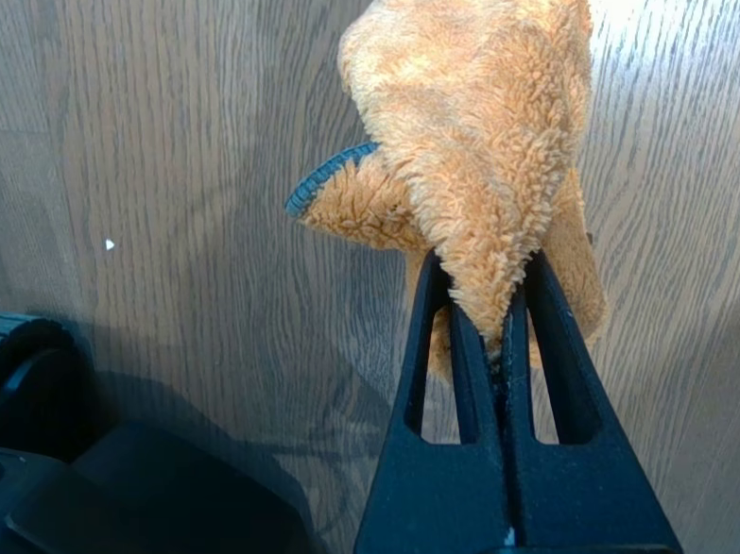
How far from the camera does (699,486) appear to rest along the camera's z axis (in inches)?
19.69

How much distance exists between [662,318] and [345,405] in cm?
26.1

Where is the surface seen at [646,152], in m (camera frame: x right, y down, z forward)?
(0.182, -0.082, 0.384)

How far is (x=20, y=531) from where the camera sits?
314mm

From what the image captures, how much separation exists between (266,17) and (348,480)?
0.381m

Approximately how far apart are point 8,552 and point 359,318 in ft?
0.830

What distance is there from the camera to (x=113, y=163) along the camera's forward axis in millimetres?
452

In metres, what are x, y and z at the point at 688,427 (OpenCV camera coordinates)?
(0.262, 0.124, 0.475)

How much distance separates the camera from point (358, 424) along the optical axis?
0.517m

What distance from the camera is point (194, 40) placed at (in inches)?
15.84

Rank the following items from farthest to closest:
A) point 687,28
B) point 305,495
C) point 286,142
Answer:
point 305,495 > point 286,142 > point 687,28

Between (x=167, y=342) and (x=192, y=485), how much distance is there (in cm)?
11.6

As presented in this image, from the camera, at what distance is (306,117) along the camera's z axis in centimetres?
41.1

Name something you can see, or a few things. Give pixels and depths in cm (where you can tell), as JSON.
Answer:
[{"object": "cloth", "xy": [479, 94]}, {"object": "floor", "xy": [111, 124], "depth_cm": 43.9}]

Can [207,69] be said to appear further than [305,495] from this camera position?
No

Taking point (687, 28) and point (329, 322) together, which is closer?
point (687, 28)

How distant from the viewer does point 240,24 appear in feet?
1.288

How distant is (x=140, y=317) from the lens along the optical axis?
0.506 m
